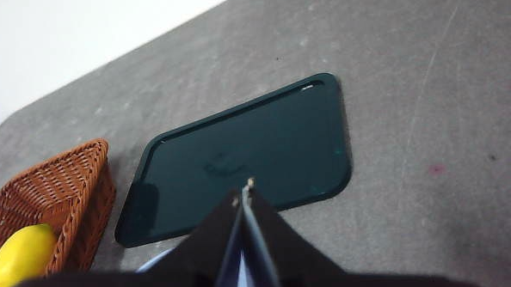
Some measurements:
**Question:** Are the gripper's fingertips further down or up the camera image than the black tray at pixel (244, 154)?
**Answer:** down

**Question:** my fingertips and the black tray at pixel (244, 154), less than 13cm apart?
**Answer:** no

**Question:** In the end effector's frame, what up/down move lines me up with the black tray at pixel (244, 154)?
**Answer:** 10.8cm down

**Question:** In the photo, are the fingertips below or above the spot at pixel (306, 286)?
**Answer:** above

